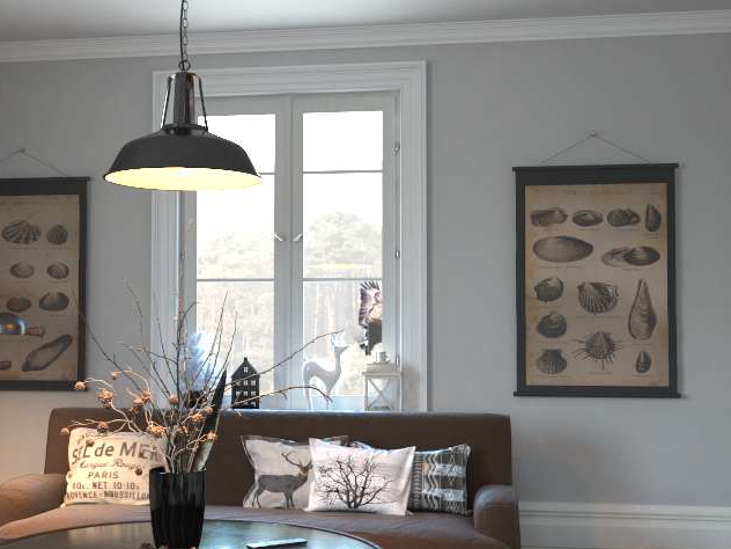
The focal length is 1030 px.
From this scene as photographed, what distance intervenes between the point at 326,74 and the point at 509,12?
96cm

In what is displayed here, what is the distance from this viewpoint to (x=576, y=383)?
5089 millimetres

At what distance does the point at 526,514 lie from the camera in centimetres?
508

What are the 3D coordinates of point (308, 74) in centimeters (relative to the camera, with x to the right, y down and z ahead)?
(-30, -103, 531)

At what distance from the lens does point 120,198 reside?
212 inches

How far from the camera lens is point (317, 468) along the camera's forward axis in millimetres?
4324

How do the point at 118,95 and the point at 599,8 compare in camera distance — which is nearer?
the point at 599,8

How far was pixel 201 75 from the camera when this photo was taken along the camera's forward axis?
536 centimetres

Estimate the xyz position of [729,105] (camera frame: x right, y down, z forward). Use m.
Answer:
(1.76, -0.82, 5.13)

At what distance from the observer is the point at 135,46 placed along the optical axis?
212 inches

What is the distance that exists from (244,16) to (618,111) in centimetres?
191

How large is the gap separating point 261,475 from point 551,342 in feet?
5.33

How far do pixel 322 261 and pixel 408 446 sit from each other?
1200 millimetres

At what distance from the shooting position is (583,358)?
509cm

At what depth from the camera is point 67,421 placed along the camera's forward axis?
473 centimetres

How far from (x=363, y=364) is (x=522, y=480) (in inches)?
38.2

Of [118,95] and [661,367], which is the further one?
[118,95]

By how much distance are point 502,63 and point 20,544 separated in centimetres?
331

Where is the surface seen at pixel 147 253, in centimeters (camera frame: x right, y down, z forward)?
(-115, -11, 536)

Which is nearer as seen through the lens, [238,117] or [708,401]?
[708,401]

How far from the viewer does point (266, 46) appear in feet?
17.5
